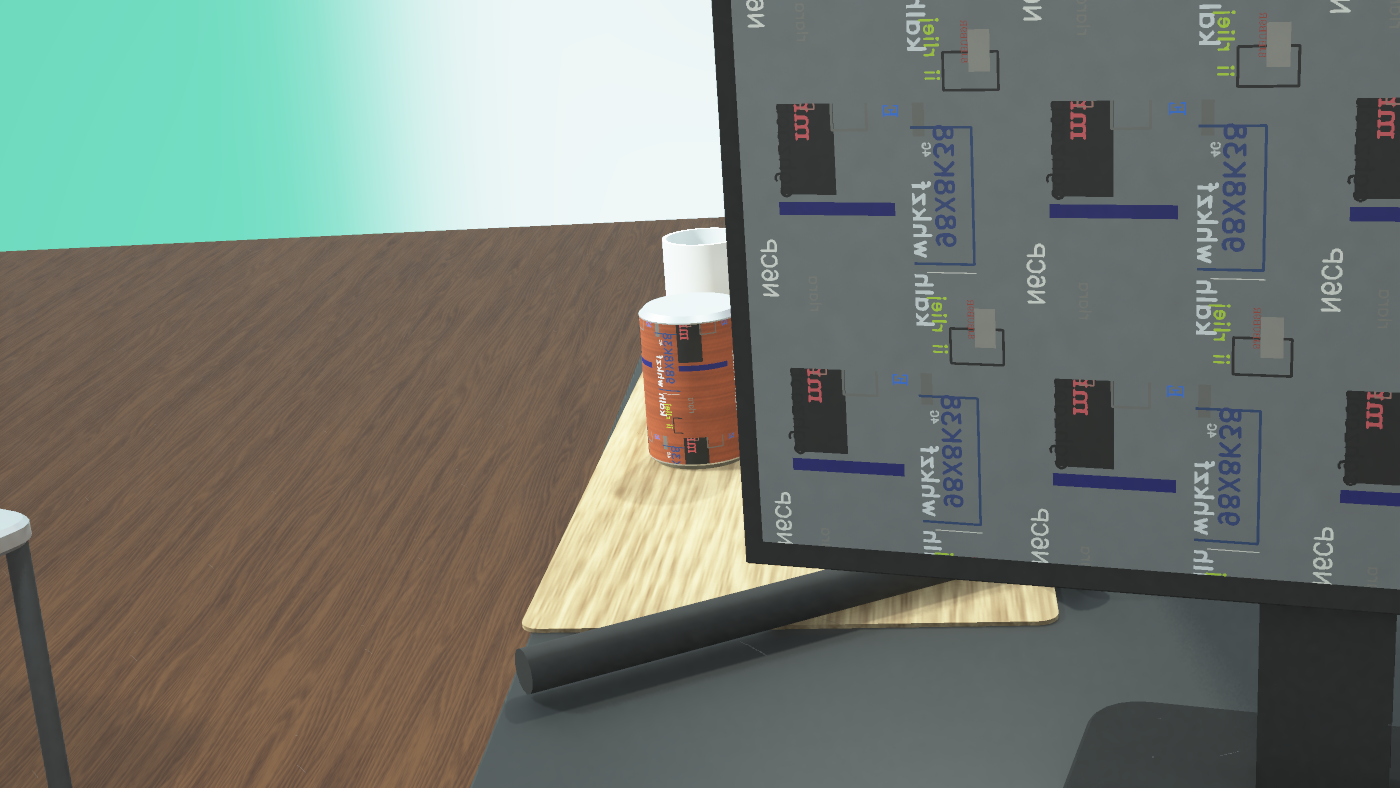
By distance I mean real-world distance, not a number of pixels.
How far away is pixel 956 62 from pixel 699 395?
55.2 cm

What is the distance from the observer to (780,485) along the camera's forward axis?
871mm

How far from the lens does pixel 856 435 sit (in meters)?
0.850

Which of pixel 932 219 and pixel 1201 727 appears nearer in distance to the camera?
pixel 932 219

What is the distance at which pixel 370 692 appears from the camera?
2819mm

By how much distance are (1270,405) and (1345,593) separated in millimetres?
86

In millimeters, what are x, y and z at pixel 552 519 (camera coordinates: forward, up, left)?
(3469, -227, 267)

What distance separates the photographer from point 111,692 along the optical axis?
2.878 meters

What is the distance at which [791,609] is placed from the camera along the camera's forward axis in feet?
3.451

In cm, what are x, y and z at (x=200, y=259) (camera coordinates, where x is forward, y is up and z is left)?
(585.0, 41.1, 152.6)

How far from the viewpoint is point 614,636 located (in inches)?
39.79

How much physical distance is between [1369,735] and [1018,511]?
0.176 meters

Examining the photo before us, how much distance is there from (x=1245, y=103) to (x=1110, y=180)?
6.1 centimetres

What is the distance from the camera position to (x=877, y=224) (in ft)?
2.682

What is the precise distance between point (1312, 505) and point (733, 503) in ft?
1.725

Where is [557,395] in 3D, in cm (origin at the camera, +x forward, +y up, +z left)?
(421.6, -0.3, 31.4)

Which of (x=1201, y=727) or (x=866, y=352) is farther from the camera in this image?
(x=1201, y=727)

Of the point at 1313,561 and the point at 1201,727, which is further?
the point at 1201,727

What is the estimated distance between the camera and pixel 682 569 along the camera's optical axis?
3.791 ft

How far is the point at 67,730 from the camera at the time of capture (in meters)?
2.763
